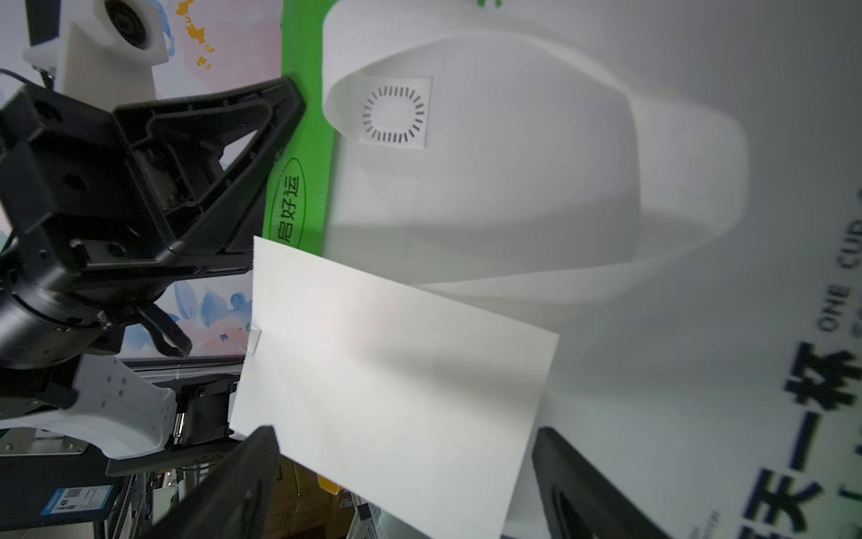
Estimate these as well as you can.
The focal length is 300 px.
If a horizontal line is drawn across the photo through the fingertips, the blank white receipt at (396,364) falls above it.
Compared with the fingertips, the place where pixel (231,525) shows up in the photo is lower.
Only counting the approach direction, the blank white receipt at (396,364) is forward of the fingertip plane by 1.0 inches.
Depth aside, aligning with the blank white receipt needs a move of 0.3 inches left and 0.2 inches up.
